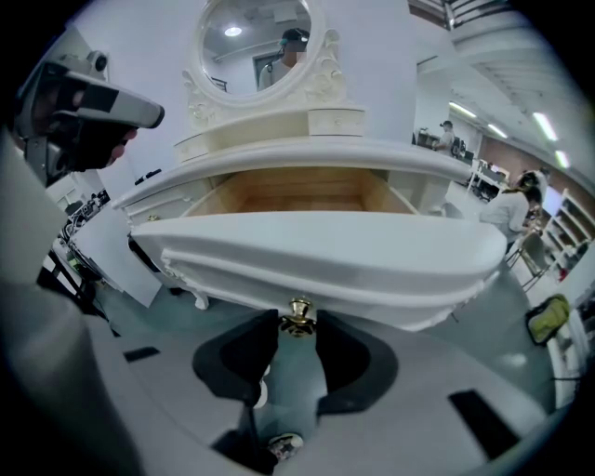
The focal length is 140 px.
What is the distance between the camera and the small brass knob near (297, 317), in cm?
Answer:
9.8 cm or so.
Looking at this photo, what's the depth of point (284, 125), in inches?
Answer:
16.6 in or so.
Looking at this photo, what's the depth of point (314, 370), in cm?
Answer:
It's roughly 49.6 cm from the lens.
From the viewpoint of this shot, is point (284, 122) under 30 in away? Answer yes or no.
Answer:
yes
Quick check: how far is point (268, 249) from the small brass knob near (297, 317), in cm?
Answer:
Straight line: 5.7 cm.
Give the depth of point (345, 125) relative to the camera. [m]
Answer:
Close to 0.335 m.
